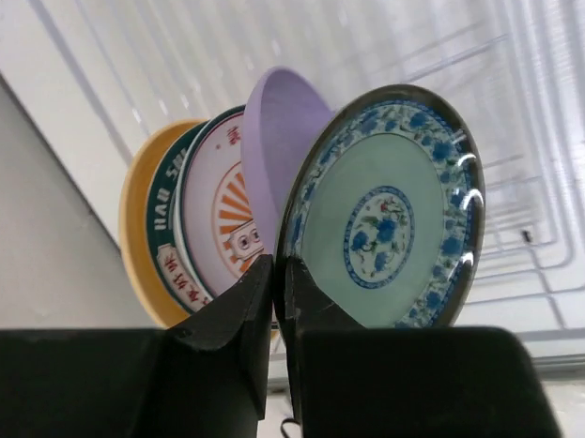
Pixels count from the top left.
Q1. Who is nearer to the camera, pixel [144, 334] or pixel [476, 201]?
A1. pixel [144, 334]

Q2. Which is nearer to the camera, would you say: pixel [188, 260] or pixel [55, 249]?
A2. pixel [188, 260]

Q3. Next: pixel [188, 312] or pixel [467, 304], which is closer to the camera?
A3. pixel [188, 312]

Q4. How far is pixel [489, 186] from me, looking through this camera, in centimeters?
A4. roughly 32.0 centimetres

